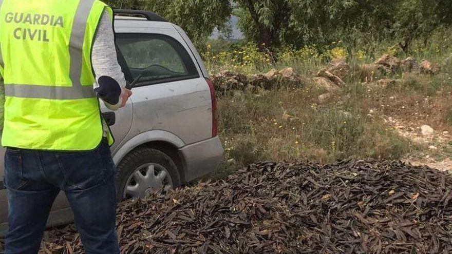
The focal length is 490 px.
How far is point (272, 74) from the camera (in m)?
8.758
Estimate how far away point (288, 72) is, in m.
8.953
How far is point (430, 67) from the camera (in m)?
9.539
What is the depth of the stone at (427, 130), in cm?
710.5
